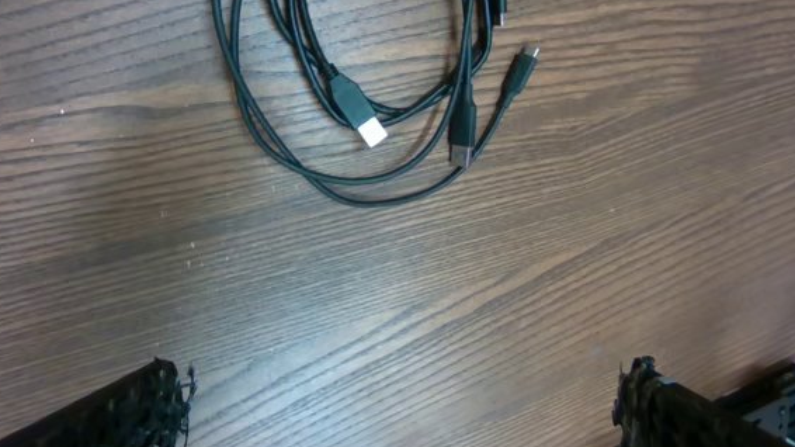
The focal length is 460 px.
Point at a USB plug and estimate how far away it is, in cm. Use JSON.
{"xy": [347, 96], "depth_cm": 24.2}
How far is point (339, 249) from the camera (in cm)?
27.9
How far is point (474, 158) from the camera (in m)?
0.289
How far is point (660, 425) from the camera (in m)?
0.084
